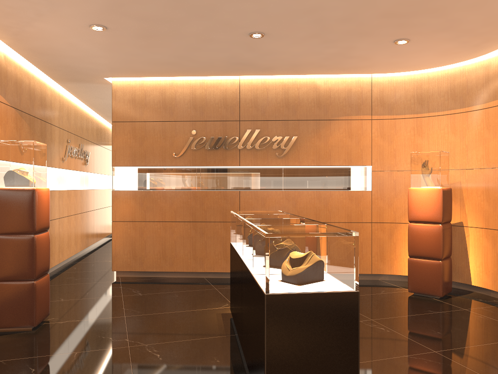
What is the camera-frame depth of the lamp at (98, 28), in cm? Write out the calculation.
Edges: (89, 26), (106, 29)
True size across the view ≈ 19.0 cm
Size in pixels = √((106 - 89)² + (29 - 26)²) = 17 px
Focal length ≈ 430 px
Distance from the camera = focal length × true size / size in pixels = 430 × 19.0 / 17 = 480.6 cm
